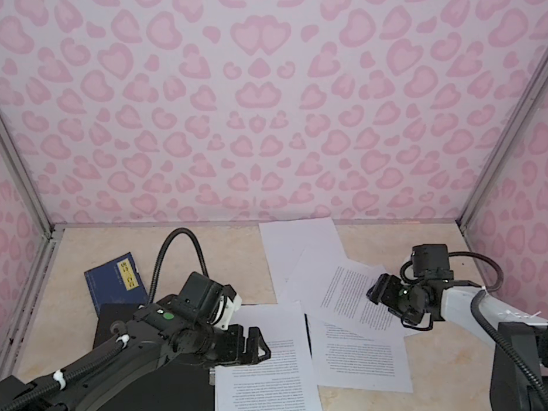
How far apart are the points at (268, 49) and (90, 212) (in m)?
0.651
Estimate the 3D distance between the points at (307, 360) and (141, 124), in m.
0.664
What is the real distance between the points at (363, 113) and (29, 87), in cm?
75.1
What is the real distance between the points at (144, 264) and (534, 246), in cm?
93.6
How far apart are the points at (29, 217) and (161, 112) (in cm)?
48.9
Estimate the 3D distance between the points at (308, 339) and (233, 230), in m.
0.388
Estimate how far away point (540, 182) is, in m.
0.982
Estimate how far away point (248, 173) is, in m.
1.144
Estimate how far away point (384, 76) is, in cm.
95.4
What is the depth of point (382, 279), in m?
0.921
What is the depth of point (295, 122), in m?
1.033
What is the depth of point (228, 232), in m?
1.220
